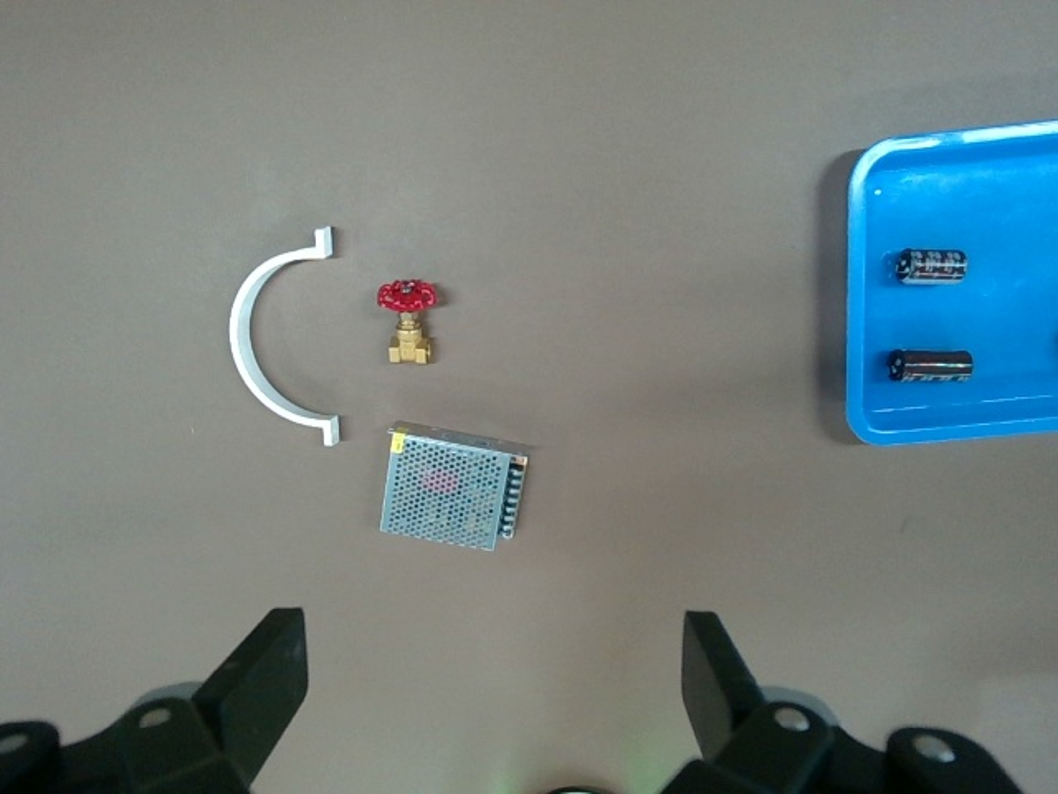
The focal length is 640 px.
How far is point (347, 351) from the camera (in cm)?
60.3
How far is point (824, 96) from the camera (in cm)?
54.2
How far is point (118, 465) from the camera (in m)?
0.635
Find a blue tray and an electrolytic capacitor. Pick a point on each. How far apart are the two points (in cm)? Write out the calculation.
Blue tray: at (976, 191), depth ≈ 55.5 cm
Electrolytic capacitor: at (910, 364), depth ≈ 56.4 cm
Gap in the image plane ≈ 16.0 cm
Depth gap = 56.4 - 55.5 = 0.9 cm
Distance = √(gap in the image plane² + depth gap²) = √(16.0² + 0.9²) = 16.0 cm
